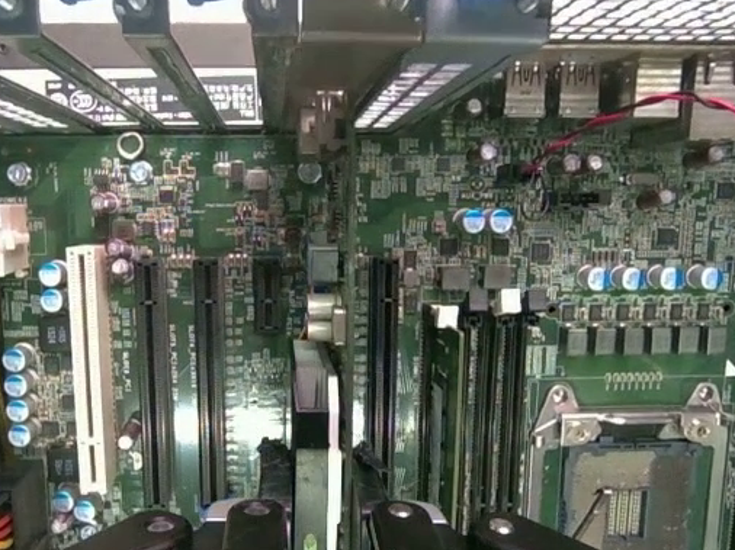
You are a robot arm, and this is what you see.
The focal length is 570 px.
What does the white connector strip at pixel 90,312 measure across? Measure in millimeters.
13 millimeters
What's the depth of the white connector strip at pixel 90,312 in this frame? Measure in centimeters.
19.2 centimeters
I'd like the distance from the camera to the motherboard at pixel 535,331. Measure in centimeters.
20.8 centimeters
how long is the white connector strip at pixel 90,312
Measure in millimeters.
86 millimeters
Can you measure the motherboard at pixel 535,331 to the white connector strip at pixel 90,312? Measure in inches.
6.2 inches
